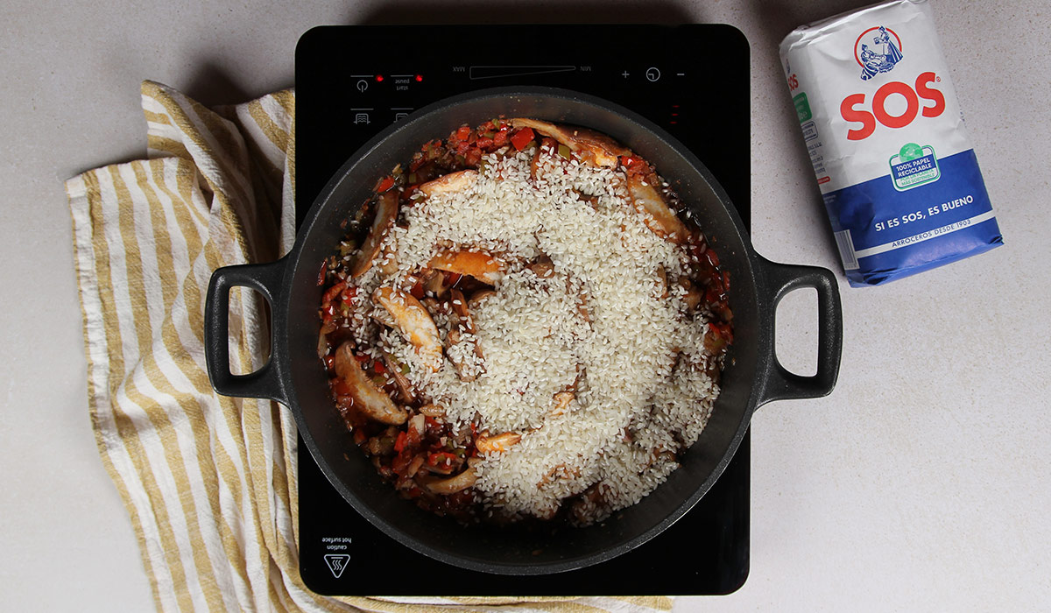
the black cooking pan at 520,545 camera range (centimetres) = 52
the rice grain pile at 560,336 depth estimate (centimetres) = 52
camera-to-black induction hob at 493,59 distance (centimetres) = 54
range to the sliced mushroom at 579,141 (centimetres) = 51
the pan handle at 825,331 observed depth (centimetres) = 46
